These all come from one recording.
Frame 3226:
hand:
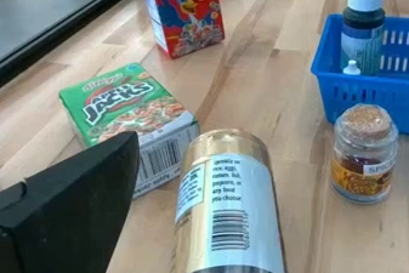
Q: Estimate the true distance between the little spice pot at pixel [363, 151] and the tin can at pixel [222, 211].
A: 11.4 cm
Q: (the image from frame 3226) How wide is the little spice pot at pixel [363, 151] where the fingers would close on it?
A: 4.4 cm
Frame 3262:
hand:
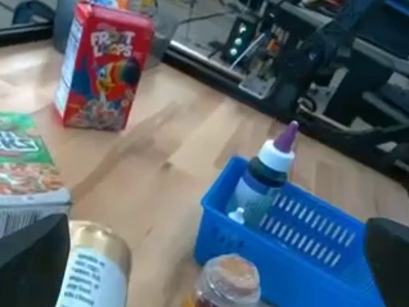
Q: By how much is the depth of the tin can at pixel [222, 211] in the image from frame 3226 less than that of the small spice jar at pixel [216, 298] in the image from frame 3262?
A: 6.9 cm
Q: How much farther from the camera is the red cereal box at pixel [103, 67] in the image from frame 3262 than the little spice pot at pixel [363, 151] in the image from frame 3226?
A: 20.5 cm
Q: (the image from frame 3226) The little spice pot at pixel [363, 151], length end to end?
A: 7.4 cm
